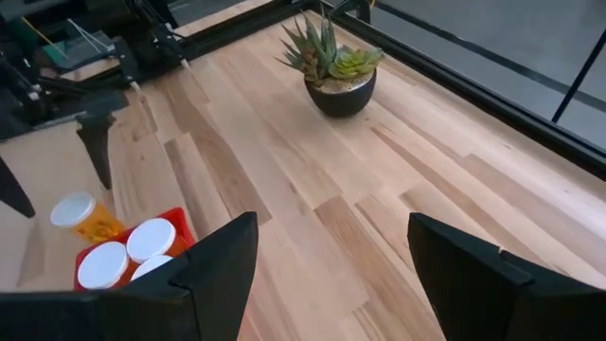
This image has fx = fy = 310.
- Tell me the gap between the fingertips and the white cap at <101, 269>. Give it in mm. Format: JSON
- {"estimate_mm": 274}
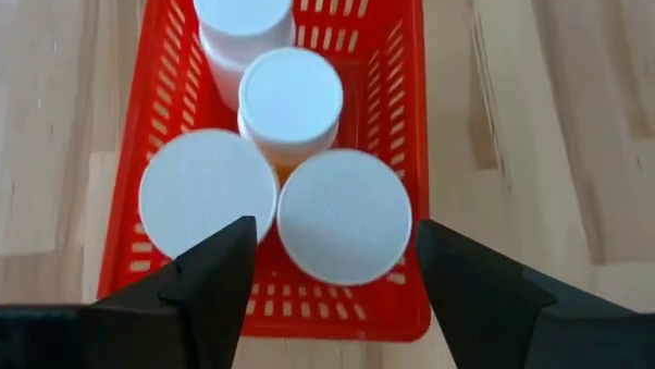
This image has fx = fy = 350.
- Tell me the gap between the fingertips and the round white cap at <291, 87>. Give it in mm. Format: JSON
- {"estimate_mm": 53}
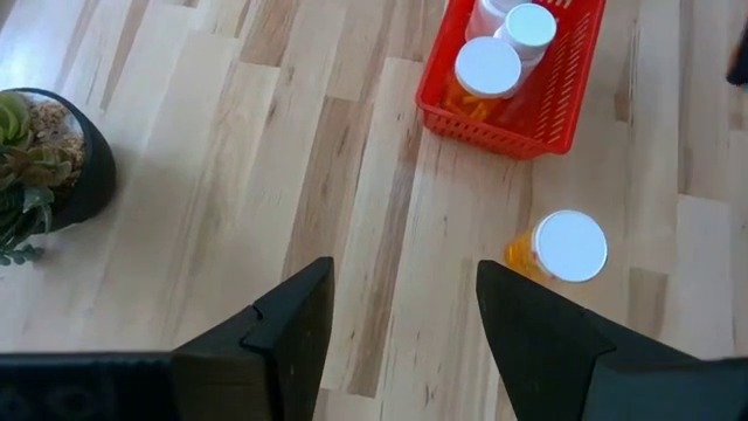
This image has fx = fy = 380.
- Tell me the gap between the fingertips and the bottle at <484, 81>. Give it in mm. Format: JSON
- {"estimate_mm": 193}
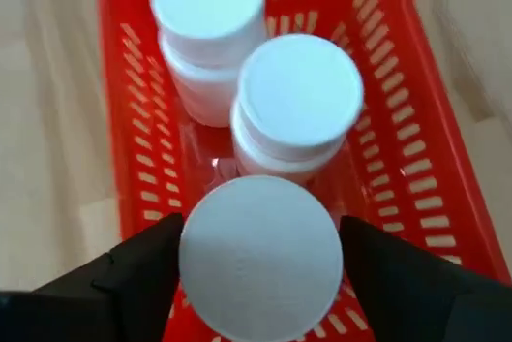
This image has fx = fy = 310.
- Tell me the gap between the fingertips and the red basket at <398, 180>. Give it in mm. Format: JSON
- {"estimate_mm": 62}
